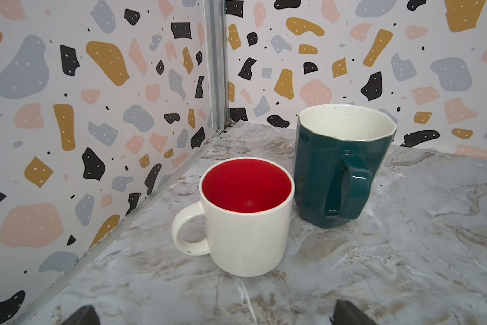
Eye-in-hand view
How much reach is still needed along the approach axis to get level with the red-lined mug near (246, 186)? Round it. 16 cm
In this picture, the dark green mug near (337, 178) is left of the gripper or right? right
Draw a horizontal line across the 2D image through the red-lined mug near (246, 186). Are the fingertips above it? no
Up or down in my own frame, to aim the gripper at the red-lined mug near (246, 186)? down
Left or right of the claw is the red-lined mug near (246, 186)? right
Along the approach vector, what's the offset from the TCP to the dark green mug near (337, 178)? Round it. 13 cm
